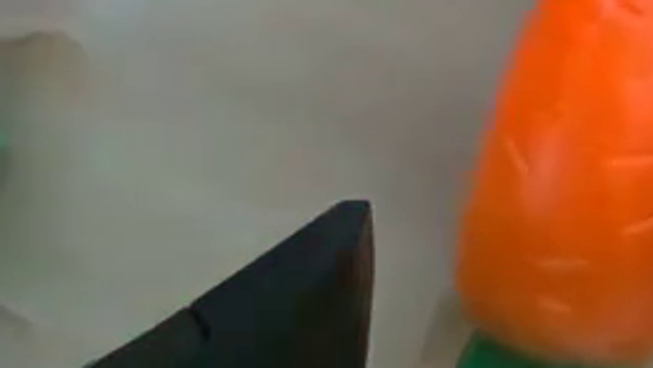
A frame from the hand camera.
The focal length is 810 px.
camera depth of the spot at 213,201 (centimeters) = 17.3
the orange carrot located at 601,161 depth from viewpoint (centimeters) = 9.7
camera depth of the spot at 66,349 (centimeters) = 19.1
